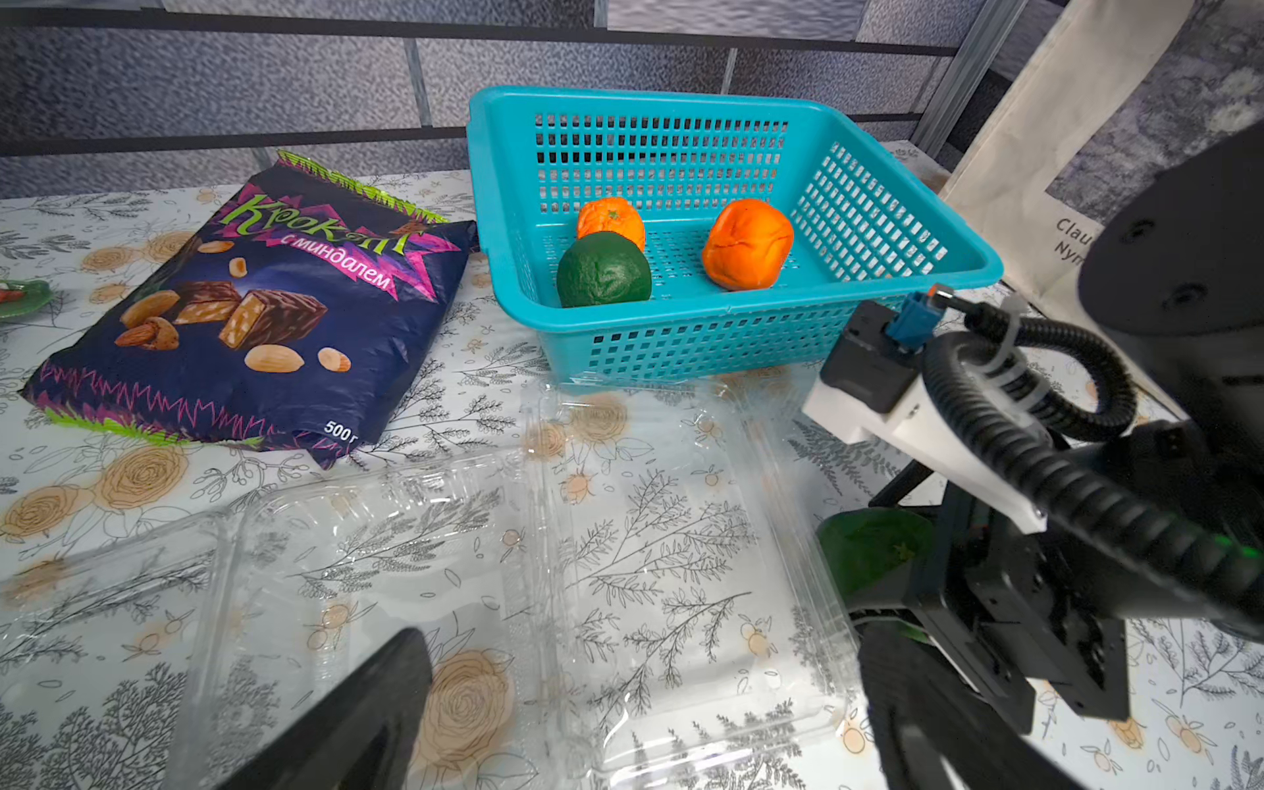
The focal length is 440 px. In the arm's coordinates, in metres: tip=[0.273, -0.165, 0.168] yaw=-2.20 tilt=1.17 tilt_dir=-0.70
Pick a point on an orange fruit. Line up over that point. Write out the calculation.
Orange fruit: at (752, 234)
Going straight down, the gripper lands at: (593, 725)
Gap right in the picture ≈ 0.105 m
Gap up in the picture ≈ 0.297 m
Picture right, in the arm's axes = (cos(yaw), sin(yaw)) = (cos(-2.20), sin(-2.20)) = (-0.589, -0.808)
Picture up, in the arm's axes = (-sin(yaw), cos(yaw)) = (0.808, -0.589)
Move = gap right × picture right + gap up × picture up = 0.105 × (-0.589, -0.808) + 0.297 × (0.808, -0.589) = (0.178, -0.260) m
New position = tip + move = (0.273, -0.165) + (0.178, -0.260) = (0.451, -0.425) m
Distance to move = √(0.178² + (-0.260)²) = 0.315 m
Lined up before the move (within 0.02 m)? 0.315 ≥ 0.02, so no
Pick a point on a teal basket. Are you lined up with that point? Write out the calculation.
Teal basket: at (682, 152)
Going straight down, the gripper lands at: (593, 725)
Gap right in the picture ≈ 0.055 m
Gap up in the picture ≈ 0.410 m
Picture right, in the arm's axes = (cos(yaw), sin(yaw)) = (cos(-2.20), sin(-2.20)) = (-0.589, -0.808)
Picture up, in the arm's axes = (-sin(yaw), cos(yaw)) = (0.808, -0.589)
Move = gap right × picture right + gap up × picture up = 0.055 × (-0.589, -0.808) + 0.410 × (0.808, -0.589) = (0.299, -0.286) m
New position = tip + move = (0.273, -0.165) + (0.299, -0.286) = (0.572, -0.451) m
Distance to move = √(0.299² + (-0.286)²) = 0.414 m
Lined up (within 0.02 m)? 0.414 ≥ 0.02, so no
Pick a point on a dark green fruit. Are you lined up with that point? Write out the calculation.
Dark green fruit: at (603, 270)
Going straight down, the gripper lands at: (593, 725)
Gap right in the picture ≈ -0.011 m, ignoring height (the point only appears right of the landing spot because of the viewpoint)
Gap up in the picture ≈ 0.232 m
Picture right, in the arm's axes = (cos(yaw), sin(yaw)) = (cos(-2.20), sin(-2.20)) = (-0.589, -0.808)
Picture up, in the arm's axes = (-sin(yaw), cos(yaw)) = (0.808, -0.589)
Move = gap right × picture right + gap up × picture up = -0.011 × (-0.589, -0.808) + 0.232 × (0.808, -0.589) = (0.194, -0.128) m
New position = tip + move = (0.273, -0.165) + (0.194, -0.128) = (0.467, -0.293) m
Distance to move = √(0.194² + (-0.128)²) = 0.232 m
Lined up (within 0.02 m)? 0.232 ≥ 0.02, so no
